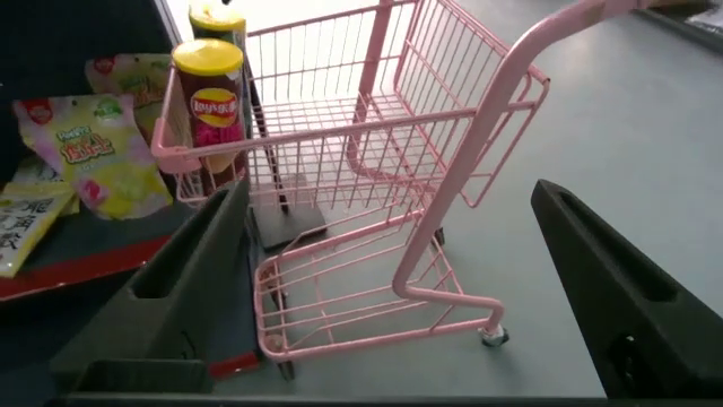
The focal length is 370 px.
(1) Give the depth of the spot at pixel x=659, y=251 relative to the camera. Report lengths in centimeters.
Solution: Estimated at 129.8cm.
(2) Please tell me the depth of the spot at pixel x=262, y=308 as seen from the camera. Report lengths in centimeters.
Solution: Close to 101.1cm.
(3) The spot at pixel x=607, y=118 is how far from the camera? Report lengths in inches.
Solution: 71.3in.
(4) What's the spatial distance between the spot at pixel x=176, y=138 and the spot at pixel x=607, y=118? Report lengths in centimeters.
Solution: approx 200.2cm
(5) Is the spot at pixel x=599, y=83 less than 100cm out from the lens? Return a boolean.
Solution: false
